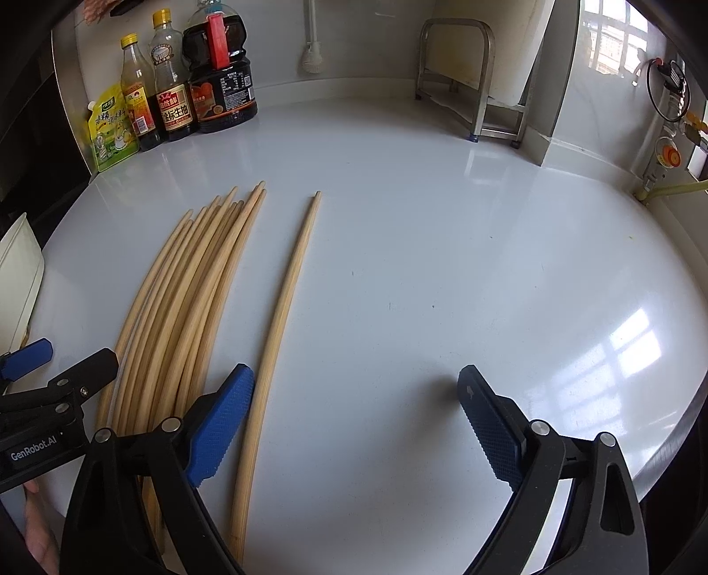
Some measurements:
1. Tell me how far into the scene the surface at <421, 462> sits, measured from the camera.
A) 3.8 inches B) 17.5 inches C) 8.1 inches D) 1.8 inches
A
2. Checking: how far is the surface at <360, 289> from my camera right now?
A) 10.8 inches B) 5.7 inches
B
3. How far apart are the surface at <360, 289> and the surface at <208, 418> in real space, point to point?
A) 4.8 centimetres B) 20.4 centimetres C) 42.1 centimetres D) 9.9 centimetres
D
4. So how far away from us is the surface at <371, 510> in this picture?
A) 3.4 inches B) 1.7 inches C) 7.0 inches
A
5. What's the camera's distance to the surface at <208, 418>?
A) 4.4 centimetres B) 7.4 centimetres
B
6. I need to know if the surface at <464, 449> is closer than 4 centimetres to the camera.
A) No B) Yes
A
